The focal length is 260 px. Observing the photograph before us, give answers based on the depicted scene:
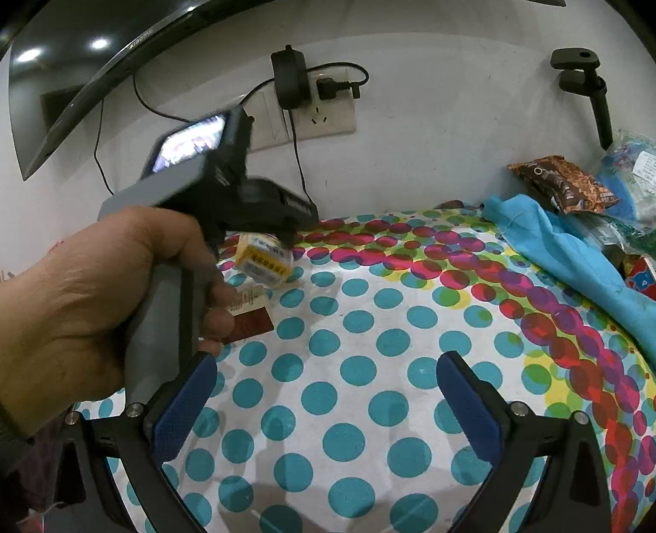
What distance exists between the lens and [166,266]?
10.0cm

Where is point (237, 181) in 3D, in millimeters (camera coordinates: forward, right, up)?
(130, -49, 46)

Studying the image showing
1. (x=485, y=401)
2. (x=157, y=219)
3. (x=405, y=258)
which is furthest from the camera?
(x=405, y=258)

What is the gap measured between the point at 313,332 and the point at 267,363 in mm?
44

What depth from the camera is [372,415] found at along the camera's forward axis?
135 mm

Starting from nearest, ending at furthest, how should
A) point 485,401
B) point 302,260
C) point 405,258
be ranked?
point 485,401 < point 405,258 < point 302,260

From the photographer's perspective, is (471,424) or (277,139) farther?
(277,139)

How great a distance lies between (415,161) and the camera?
30.7 cm

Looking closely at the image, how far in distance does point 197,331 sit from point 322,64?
1.010 feet

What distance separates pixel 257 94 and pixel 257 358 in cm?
30.0

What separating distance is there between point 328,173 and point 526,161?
290 millimetres

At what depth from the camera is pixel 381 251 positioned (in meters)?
0.273

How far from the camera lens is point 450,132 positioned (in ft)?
0.908

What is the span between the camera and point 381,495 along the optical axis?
0.094 metres

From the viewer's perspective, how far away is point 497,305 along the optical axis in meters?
0.180

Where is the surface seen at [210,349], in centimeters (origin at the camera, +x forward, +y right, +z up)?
(12.8, -6.4, -4.5)

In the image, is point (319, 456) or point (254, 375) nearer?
point (319, 456)

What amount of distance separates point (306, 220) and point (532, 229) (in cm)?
23.3

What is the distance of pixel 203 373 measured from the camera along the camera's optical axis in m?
0.093

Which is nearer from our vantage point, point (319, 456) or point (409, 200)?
point (319, 456)

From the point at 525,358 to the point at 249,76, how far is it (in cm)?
40.4

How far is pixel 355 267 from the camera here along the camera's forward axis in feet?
0.852

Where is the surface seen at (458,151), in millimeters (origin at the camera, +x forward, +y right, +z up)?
(289, 170, 152)
